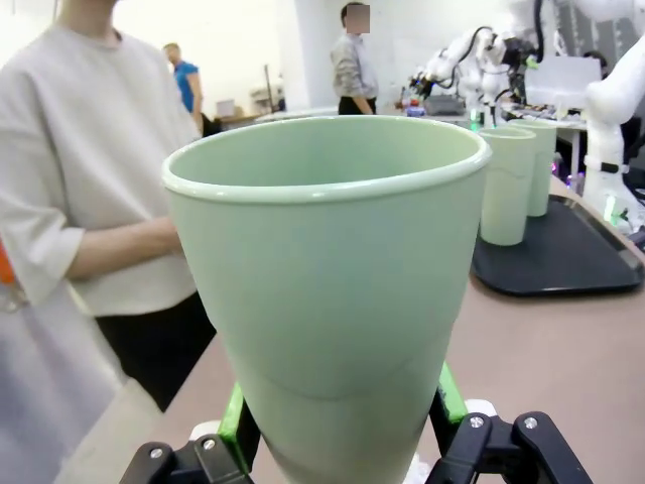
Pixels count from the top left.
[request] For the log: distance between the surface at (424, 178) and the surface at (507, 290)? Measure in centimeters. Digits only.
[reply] 38.6
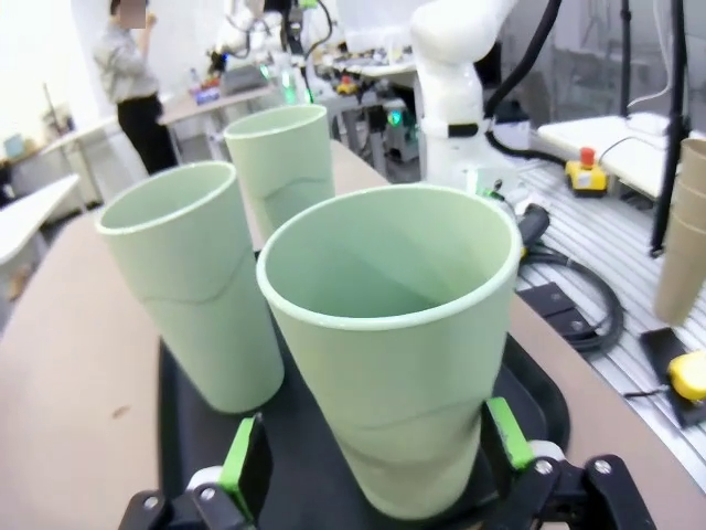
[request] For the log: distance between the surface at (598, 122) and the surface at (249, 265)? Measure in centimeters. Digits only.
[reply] 114.7
